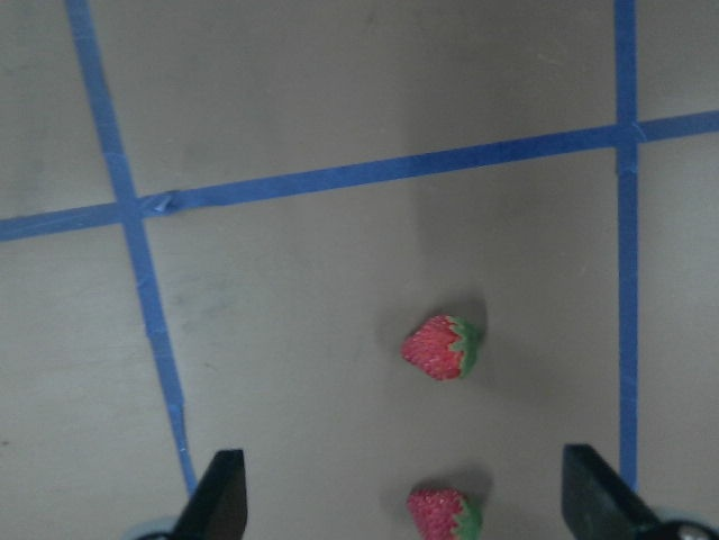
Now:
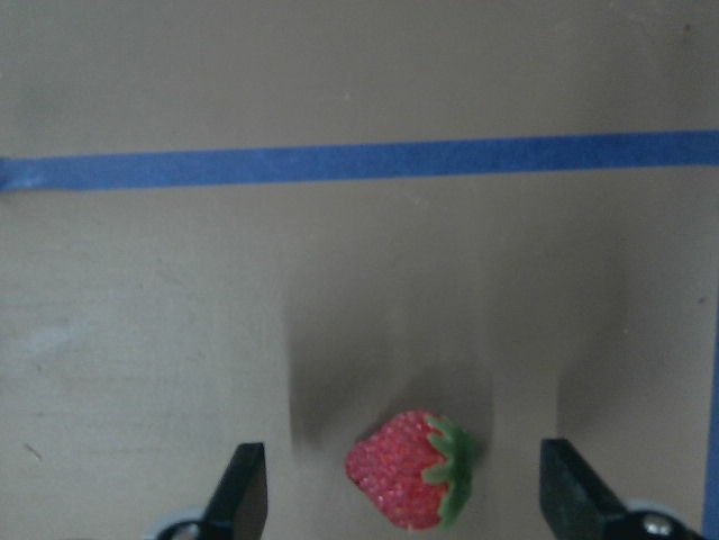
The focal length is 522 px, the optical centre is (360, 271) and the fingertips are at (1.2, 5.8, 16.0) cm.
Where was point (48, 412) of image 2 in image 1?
[218, 341]
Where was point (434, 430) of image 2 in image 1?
[453, 323]
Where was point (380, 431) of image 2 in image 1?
[421, 328]
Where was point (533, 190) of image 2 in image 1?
[499, 174]
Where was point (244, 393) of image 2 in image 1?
[336, 317]
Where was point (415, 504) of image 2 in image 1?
[446, 364]
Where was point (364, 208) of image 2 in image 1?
[399, 197]
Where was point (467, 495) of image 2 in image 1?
[475, 358]
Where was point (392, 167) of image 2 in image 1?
[413, 170]
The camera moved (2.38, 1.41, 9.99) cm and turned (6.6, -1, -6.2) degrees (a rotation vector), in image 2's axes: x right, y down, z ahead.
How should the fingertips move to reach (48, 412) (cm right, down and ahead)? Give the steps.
Same point in image 1: (218, 341)
Lens distortion: small
Corrected for the turn = (218, 341) rotated by (-6.6, 1, 6.2) degrees = (215, 387)
Parallax in x = 215 − 48 = 167 px
Pixels from centre = 215 − 360 = -145 px
Depth = (focal length × move right − pixels from centre × move ahead) ÷ parallax = (522 × 2.38 − (-145) × 9.99) ÷ 167 = (1242.36 − (-1448.55)) ÷ 167 = 2690.91 ÷ 167 = 16.1 cm
Right of the camera = (x − centre x) × depth ÷ focal length = (48 − 360) × 16.1 ÷ 522 = -9.6 cm
Down from the camera = (y − centre y) × depth ÷ focal length = (412 − 271) × 16.1 ÷ 522 = 4.3 cm
Offset = (right, down, depth) − fingertips = (-9.6, 4.3, 16.1) − (1.2, 5.8, 16.0) = (-10.8, -1.5, 0.1) cm
Between the fingers? no
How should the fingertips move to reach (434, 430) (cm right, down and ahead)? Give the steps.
Same point in image 1: (453, 323)
Lens distortion: small
Corrected for the turn = (453, 323) rotated by (-6.6, 1, 6.2) degrees = (455, 395)
Parallax in y = 395 − 430 = -35 px
Pixels from centre = 395 − 271 = 124 px
Depth = (focal length × move down − pixels from centre × move ahead) ÷ parallax = (522 × 1.41 − 124 × 9.99) ÷ (-35) = (736.02 − 1238.76) ÷ (-35) = -502.74 ÷ (-35) = 14.4 cm
Right of the camera = (x − centre x) × depth ÷ focal length = (434 − 360) × 14.4 ÷ 522 = 2.0 cm
Down from the camera = (y − centre y) × depth ÷ focal length = (430 − 271) × 14.4 ÷ 522 = 4.4 cm
Offset = (right, down, depth) − fingertips = (2.0, 4.4, 14.4) − (1.2, 5.8, 16.0) = (0.8, -1.4, -1.6) cm
Between the fingers? maybe
